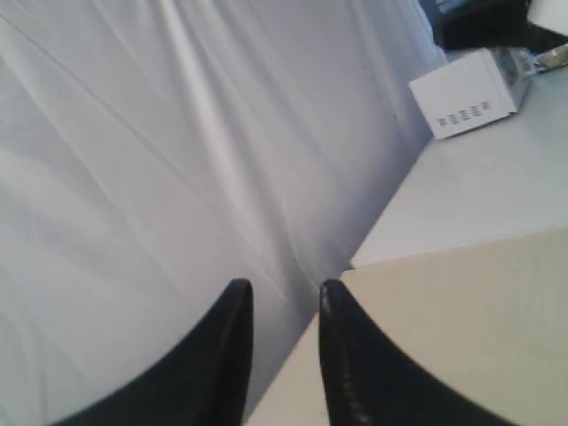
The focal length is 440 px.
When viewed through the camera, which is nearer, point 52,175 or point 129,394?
point 129,394

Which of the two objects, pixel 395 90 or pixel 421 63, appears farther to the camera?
pixel 421 63

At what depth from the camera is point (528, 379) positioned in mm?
605

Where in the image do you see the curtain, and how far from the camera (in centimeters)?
(134, 133), 92.3 centimeters

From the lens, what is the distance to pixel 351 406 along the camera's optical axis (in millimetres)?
79

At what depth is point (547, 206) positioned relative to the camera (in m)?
0.963

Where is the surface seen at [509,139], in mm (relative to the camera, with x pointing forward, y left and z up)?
(1413, -728, 172)

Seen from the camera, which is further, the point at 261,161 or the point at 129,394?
the point at 261,161

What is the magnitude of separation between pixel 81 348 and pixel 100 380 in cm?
7.0

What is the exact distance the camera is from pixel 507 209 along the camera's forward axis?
1.043 meters

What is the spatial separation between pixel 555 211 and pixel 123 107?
929mm

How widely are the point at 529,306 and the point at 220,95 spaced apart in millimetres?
805

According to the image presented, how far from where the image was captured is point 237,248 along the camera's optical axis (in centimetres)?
106.1

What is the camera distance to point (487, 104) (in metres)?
1.536

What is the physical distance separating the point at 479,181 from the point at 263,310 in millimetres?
712

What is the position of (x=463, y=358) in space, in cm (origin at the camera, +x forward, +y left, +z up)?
(70.1, -28.8, -26.3)

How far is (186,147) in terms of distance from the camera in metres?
1.009

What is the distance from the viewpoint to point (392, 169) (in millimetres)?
1614
